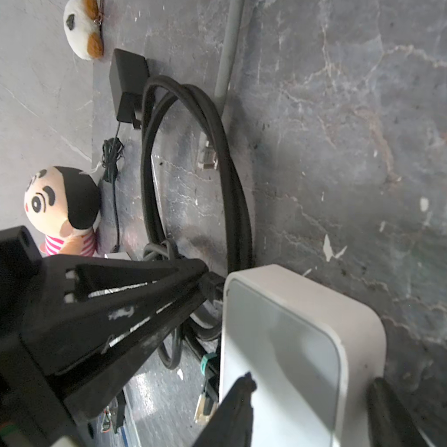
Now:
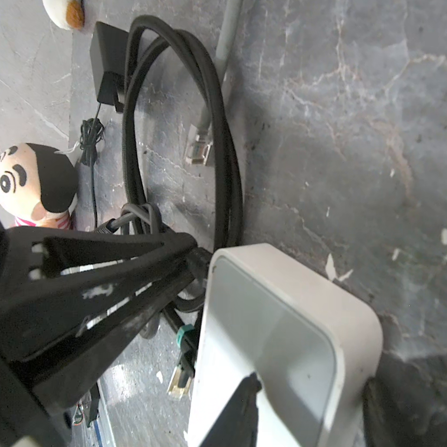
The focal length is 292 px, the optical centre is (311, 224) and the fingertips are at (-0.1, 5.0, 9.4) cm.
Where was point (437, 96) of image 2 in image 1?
[409, 81]
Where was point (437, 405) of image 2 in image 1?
[426, 360]
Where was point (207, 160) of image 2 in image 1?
[216, 164]
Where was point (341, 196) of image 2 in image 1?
[333, 180]
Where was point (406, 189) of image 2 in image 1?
[387, 167]
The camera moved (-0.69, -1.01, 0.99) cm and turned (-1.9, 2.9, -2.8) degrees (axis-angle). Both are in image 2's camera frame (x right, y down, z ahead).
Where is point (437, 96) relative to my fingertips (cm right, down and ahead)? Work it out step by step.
Match in image 1: (409, 81)
Lens distortion: small
Without the rotation = (409, 81) rotated by (1.9, -2.9, 2.8) degrees = (401, 76)
Parallax in x = 401 - 437 = -36 px
Pixels from centre = 401 - 311 = 90 px
Depth = (focal length · move right - pixels from centre · move ahead) / parallax = (292 · (-0.69) - 90 · 0.99) / (-36) = (-201.48 - 89.1) / (-36) = -290.58 / (-36) = 8.1 cm
Right of the camera ≈ 3.5 cm
Down from the camera ≈ -3.3 cm
Offset = (right, down, depth) - fingertips = (3.5, -3.3, 8.1) - (-0.1, 5.0, 9.4) = (3.6, -8.3, -1.3) cm
Between the fingers? no
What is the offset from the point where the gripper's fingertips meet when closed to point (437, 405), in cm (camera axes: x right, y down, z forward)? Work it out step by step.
Match in image 1: (426, 360)
Lens distortion: small
Without the rotation = (426, 360) rotated by (1.9, -2.9, 2.8) degrees = (401, 351)
Parallax in y = 351 - 405 = -54 px
Pixels from centre = 351 - 224 = 127 px
Depth = (focal length · move down - pixels from centre · move ahead) / parallax = (292 · (-1.01) - 127 · 0.99) / (-54) = (-294.92 - 125.73) / (-54) = -420.65 / (-54) = 7.8 cm
Right of the camera ≈ 3.4 cm
Down from the camera ≈ 4.5 cm
Offset = (right, down, depth) - fingertips = (3.4, 4.5, 7.8) - (-0.1, 5.0, 9.4) = (3.5, -0.5, -1.6) cm
Between the fingers? maybe
